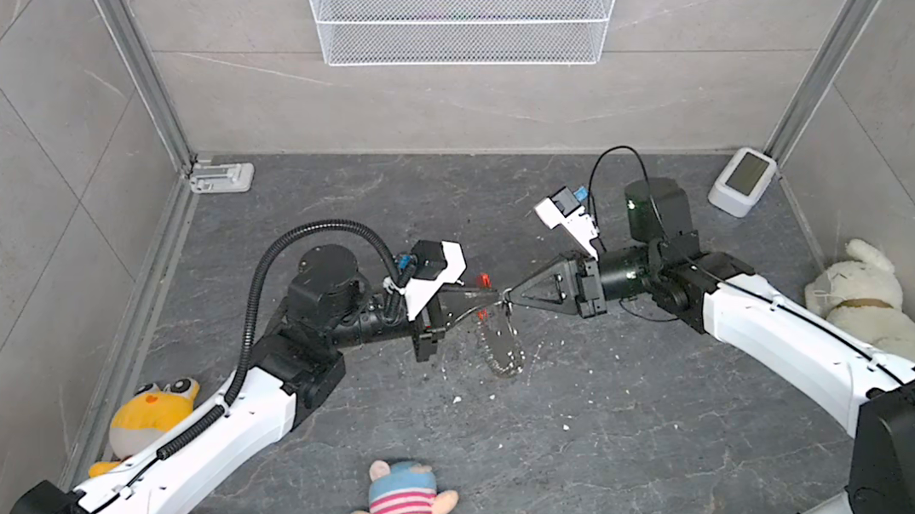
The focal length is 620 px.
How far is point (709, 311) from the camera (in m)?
0.615
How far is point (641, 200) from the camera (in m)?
0.681
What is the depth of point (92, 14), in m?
0.979
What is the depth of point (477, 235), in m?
1.117
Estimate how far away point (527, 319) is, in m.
0.999
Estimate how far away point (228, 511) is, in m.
0.815
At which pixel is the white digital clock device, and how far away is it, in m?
(750, 173), 1.149 m
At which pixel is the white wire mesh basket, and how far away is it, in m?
(556, 18), 0.899 m
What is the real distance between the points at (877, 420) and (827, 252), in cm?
79.0
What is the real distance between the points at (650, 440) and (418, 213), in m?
0.539
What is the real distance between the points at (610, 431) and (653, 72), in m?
0.632
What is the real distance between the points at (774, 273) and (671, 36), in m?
0.443
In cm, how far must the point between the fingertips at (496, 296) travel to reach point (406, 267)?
15.4
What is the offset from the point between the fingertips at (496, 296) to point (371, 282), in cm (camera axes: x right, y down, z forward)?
-13.0, -2.6, -8.7
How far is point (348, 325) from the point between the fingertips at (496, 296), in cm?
17.2
